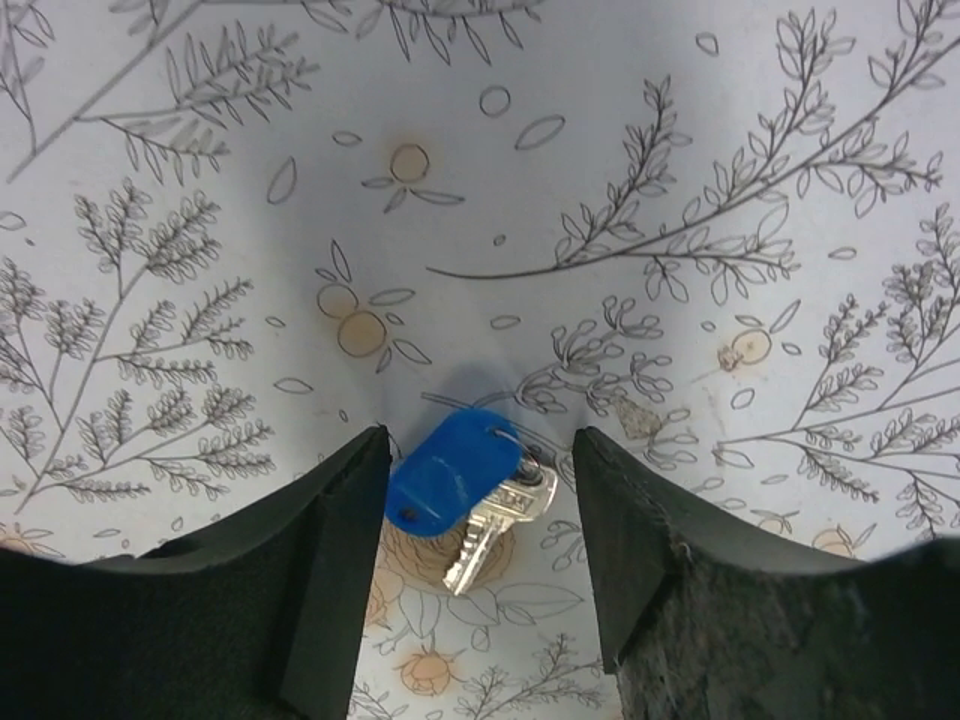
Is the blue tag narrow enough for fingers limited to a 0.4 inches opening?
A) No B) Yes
A
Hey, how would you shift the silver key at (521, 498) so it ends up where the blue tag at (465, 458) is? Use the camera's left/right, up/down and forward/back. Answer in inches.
0.6 inches to the left / 0.5 inches up / 0.5 inches back
